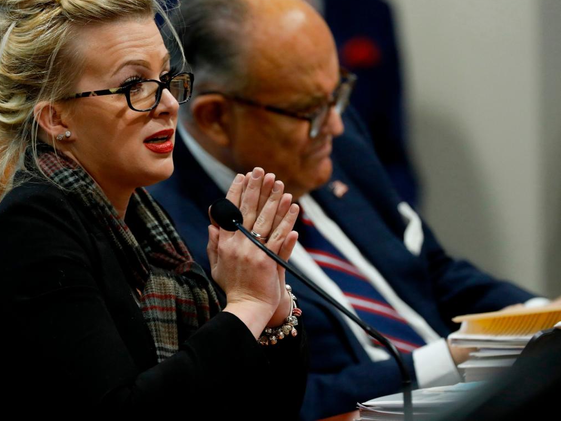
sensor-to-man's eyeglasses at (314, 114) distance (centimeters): 197
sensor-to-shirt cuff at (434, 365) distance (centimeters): 182
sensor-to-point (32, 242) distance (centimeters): 150
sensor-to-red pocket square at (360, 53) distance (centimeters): 306
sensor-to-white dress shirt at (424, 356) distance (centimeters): 183
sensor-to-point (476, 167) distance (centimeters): 337
